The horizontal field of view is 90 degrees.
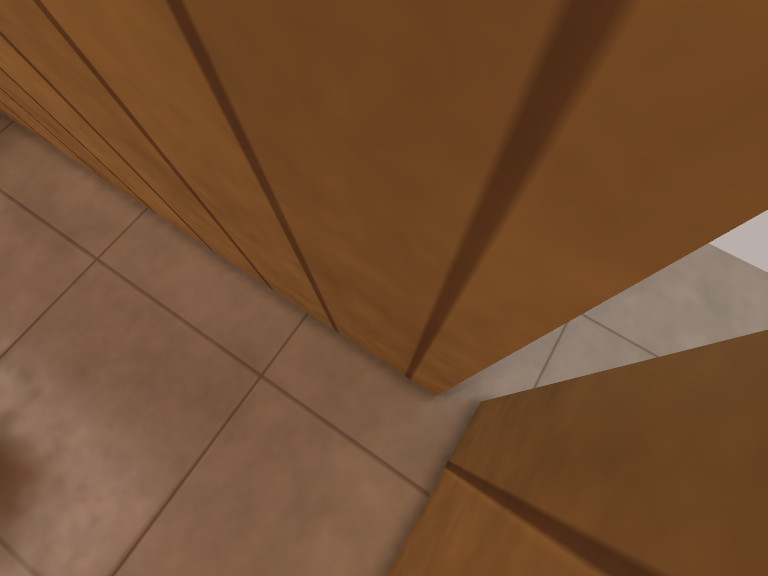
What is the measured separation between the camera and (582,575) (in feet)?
0.894

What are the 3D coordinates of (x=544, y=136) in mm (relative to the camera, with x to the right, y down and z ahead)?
(66, -63, 159)

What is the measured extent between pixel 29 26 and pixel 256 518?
3.064 ft

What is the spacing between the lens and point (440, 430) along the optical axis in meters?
0.941

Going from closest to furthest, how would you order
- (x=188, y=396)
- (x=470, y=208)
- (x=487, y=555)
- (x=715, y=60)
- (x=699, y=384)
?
(x=715, y=60), (x=470, y=208), (x=699, y=384), (x=487, y=555), (x=188, y=396)

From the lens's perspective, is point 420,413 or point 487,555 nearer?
point 487,555

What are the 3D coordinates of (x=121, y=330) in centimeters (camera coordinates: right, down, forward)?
(-69.9, 11.3, 102.4)

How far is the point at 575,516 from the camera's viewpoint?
0.320m

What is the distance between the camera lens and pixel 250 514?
34.64 inches

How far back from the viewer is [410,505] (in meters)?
0.887

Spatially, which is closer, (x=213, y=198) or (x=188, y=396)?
(x=213, y=198)

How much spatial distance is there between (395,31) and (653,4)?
91 mm

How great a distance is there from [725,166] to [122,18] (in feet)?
1.225

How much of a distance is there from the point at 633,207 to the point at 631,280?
54 millimetres

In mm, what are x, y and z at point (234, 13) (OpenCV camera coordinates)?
(-80, -146, 205)

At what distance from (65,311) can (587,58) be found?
1.312m

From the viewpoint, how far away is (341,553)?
0.855m

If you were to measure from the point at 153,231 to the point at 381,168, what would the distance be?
110.7 centimetres

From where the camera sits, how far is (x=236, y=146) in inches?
14.06

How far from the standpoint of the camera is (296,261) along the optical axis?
608 mm

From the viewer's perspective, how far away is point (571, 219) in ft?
0.621

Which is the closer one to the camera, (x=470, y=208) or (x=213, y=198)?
(x=470, y=208)

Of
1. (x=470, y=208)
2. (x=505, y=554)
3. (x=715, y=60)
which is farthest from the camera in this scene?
(x=505, y=554)
